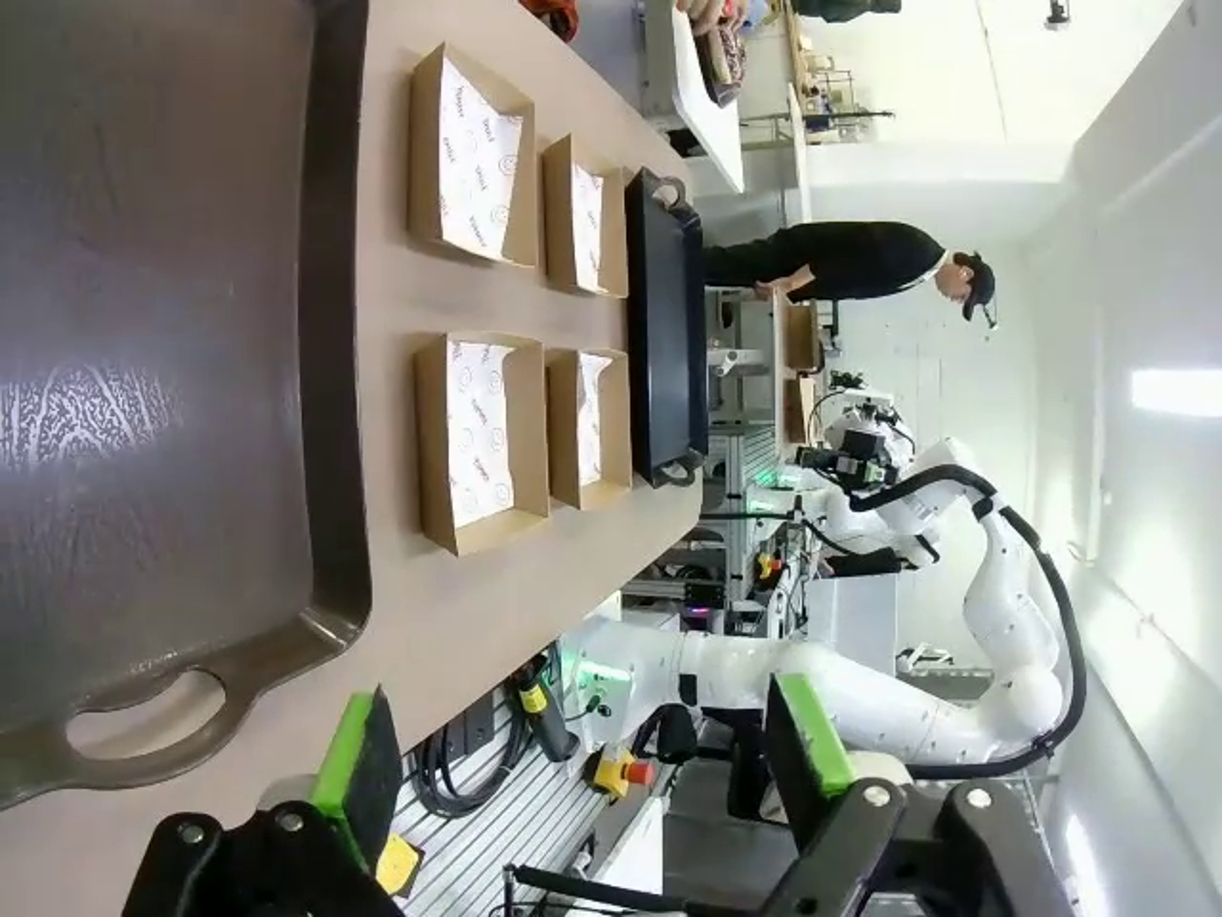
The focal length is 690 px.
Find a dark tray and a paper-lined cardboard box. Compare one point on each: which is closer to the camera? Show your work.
Dark tray: pixel (669, 352), depth ~ 92.7 cm
Paper-lined cardboard box: pixel (575, 381), depth ~ 59.0 cm
Compare the depths: 59.0 < 92.7
Answer: paper-lined cardboard box
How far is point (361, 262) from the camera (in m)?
0.378
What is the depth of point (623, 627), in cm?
104.0
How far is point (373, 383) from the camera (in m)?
0.394
